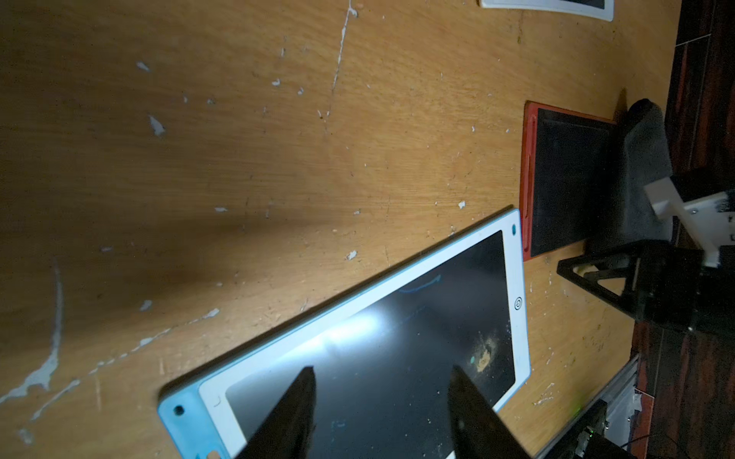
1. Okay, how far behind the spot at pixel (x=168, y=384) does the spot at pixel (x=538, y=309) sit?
The spot at pixel (x=538, y=309) is farther from the camera than the spot at pixel (x=168, y=384) by 184 millimeters.
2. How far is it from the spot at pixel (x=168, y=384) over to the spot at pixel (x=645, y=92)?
Measured point to point, the spot at pixel (x=168, y=384) and the spot at pixel (x=645, y=92) are 666 millimeters apart.
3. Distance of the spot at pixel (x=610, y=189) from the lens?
The camera sees the spot at pixel (x=610, y=189) at a depth of 347 millimeters.
